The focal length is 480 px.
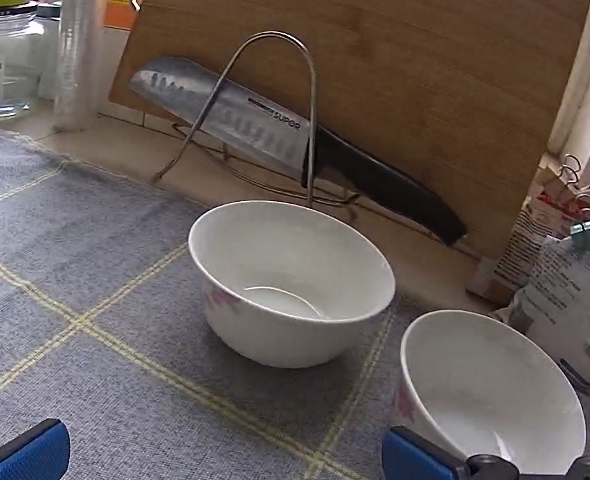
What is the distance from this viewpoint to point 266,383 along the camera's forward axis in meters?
0.244

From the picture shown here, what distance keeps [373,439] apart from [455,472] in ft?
0.491

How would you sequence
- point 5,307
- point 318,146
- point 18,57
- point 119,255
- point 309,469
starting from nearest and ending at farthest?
point 309,469 < point 5,307 < point 119,255 < point 318,146 < point 18,57

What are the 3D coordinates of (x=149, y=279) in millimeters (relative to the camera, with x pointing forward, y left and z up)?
(292, 91, -24)

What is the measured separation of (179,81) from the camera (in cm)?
37.9

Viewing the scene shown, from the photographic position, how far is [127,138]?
0.479 m

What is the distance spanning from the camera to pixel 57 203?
34.3cm

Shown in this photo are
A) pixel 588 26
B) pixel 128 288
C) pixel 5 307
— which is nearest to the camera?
pixel 5 307

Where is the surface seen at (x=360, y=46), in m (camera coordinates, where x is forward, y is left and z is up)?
(0.343, -0.052, 0.146)

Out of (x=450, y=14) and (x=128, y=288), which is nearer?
(x=128, y=288)

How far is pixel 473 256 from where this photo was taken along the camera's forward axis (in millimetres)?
437

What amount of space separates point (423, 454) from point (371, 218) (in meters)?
0.348

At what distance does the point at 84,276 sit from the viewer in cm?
28.0

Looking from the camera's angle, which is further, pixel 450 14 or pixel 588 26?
pixel 588 26

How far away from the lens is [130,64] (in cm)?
39.7

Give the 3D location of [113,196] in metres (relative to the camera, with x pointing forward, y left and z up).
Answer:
(0.368, 0.143, 0.037)

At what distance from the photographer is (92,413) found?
199 millimetres

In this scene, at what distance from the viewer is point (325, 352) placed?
23.6cm

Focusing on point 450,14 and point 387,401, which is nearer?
point 387,401

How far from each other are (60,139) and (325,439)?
39.4cm

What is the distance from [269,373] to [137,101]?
0.277 m

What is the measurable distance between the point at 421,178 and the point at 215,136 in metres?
0.163

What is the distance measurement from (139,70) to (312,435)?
328mm
